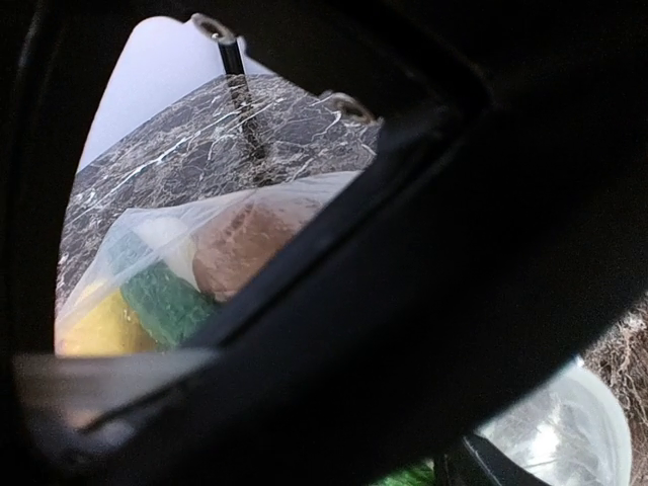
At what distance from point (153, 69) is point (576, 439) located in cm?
70.4

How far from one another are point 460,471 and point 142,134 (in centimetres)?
54.7

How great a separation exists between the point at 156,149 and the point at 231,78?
0.25 metres

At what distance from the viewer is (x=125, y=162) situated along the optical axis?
0.41 metres

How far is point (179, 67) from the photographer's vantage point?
1.830ft

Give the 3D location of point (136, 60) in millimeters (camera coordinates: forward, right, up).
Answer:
(475, -301, 310)

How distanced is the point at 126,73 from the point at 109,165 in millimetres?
183

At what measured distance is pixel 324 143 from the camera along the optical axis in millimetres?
358

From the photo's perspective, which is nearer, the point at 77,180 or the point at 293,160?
the point at 293,160

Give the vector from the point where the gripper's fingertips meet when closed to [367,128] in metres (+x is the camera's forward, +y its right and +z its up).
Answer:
(0.279, 0.055, 0.184)

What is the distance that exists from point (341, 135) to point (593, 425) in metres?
0.35

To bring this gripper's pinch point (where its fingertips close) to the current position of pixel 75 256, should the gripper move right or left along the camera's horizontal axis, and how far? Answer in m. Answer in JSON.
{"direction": "left", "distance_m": 0.243}

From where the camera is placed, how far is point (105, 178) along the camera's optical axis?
389 millimetres

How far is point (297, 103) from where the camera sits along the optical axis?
1.452 feet

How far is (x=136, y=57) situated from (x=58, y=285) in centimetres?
41.4

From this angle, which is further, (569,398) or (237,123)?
(237,123)

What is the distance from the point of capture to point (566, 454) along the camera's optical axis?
126 millimetres

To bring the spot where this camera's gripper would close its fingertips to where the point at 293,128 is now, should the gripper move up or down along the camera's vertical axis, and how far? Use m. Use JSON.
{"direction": "up", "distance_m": 0.190}

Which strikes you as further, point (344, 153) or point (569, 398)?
point (344, 153)

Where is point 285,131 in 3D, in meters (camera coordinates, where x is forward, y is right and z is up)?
(0.390, -0.035, 0.132)

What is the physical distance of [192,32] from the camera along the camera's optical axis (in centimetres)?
56.1

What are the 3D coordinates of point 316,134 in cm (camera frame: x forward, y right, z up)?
(37.3, 0.1, 12.2)

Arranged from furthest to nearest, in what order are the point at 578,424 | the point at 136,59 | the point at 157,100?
the point at 157,100 → the point at 136,59 → the point at 578,424

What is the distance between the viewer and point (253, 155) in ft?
1.19

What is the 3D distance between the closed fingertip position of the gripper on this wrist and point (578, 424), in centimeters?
15.5

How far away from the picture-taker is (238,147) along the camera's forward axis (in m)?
0.38

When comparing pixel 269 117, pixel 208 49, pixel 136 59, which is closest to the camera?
pixel 269 117
